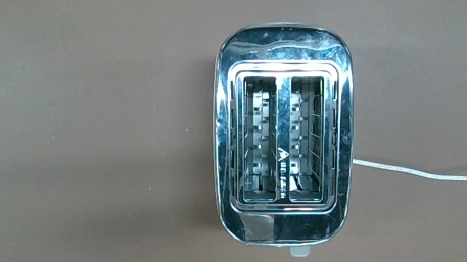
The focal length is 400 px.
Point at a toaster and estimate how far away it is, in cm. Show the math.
Position in the image: (284, 144)
Edges: (283, 24), (283, 245)
Span in pixels = 245 - 24 = 221 px
Actual span ≈ 24.5 cm
Distance from the camera = focal length × actual span / span in pixels = 400 × 24.5 / 221 = 44.3 cm
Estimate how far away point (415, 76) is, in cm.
60.6
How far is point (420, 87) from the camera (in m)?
0.608
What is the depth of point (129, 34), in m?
0.596
